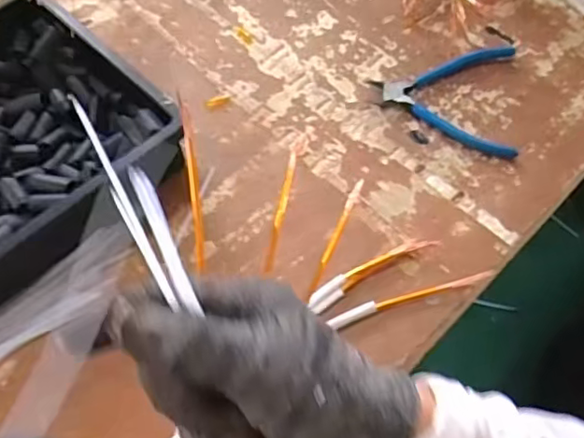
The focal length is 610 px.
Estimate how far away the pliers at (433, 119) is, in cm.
57.8
